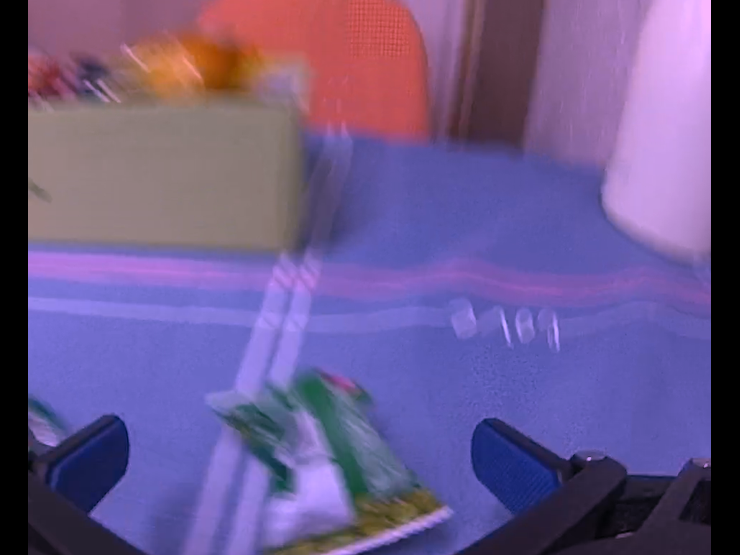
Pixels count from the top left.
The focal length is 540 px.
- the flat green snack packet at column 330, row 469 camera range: 0.159 m
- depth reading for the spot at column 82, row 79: 0.301 m
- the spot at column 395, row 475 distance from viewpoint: 0.164 m
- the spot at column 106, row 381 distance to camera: 0.208 m
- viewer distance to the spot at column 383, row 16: 0.729 m
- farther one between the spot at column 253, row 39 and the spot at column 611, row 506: The spot at column 253, row 39
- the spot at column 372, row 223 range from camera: 0.361 m
